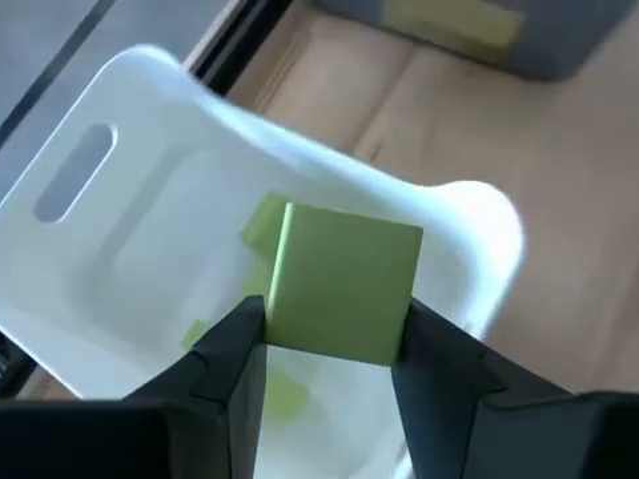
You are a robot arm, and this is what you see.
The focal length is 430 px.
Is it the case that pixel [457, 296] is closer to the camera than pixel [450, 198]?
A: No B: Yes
A
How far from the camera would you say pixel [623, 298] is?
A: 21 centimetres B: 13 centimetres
A
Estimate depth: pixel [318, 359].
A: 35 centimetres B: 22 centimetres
B
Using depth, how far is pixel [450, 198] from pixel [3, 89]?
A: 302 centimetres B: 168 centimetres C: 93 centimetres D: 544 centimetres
B
